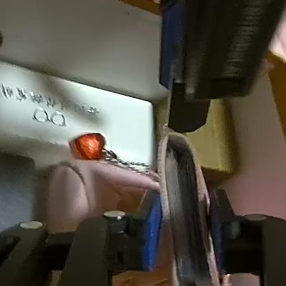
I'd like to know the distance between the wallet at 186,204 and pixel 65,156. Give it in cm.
about 12.2 centimetres
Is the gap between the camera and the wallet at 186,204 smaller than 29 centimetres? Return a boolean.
true
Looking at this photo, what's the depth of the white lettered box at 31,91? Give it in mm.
about 234 millimetres
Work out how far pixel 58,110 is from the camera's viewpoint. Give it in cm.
about 24.0 centimetres
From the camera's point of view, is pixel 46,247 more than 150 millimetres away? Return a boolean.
false
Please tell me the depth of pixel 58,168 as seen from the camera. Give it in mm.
about 213 millimetres
